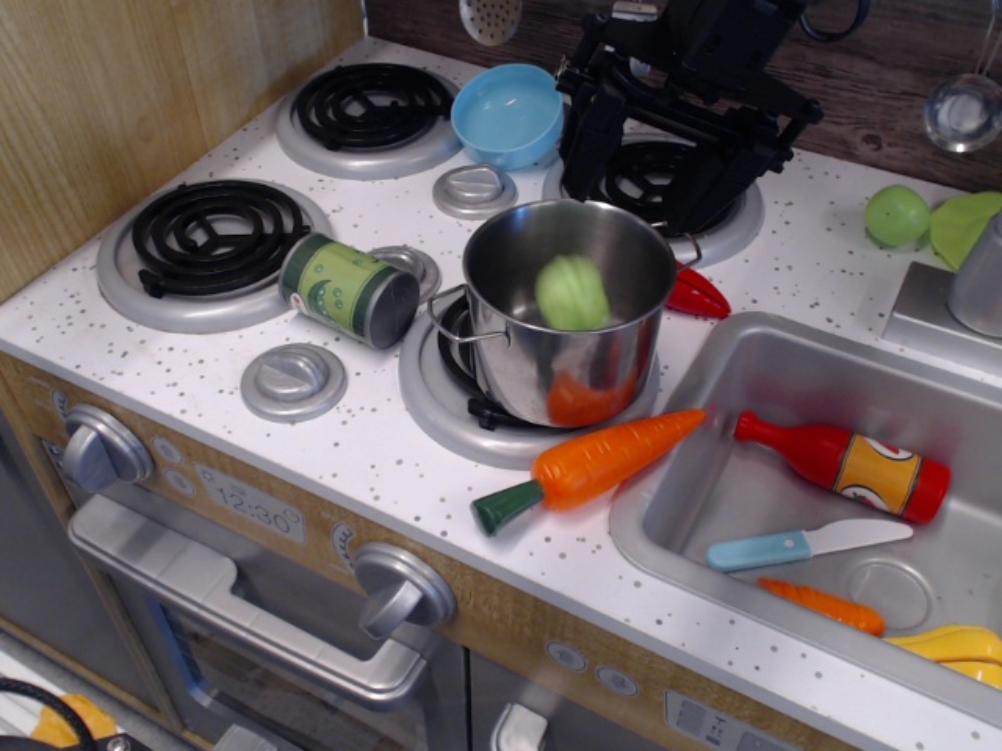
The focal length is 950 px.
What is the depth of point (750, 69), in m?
0.342
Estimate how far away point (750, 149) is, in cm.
36.6
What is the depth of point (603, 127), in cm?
35.6
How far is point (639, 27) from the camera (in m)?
0.352
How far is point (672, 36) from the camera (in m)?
0.357
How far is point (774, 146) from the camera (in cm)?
36.8
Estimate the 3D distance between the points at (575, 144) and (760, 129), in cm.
7.2
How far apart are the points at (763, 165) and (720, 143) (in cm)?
1.9
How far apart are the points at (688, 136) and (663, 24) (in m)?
0.043
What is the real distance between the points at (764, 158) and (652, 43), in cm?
6.3
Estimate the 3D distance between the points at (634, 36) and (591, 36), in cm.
1.7
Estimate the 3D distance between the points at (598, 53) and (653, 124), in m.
0.034
